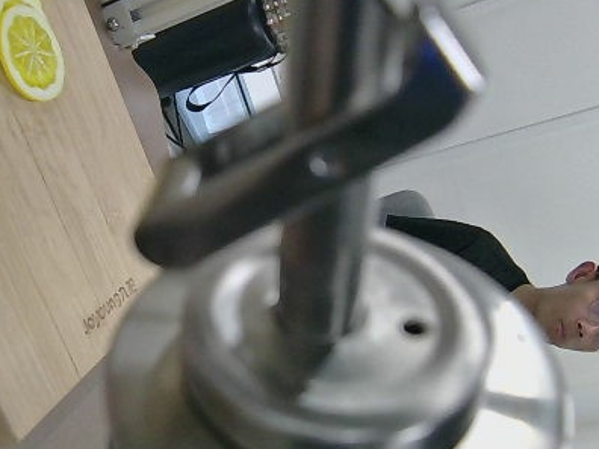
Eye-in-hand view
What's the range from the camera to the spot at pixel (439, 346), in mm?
approximately 117 millimeters

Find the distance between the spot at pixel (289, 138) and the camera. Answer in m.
approximately 0.10 meters

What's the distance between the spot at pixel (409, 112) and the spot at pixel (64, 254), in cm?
approximately 36 centimeters

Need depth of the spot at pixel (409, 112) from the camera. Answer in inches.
approximately 4 inches

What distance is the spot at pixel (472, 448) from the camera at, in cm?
approximately 11 centimeters

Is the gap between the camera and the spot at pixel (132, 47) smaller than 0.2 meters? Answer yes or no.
no

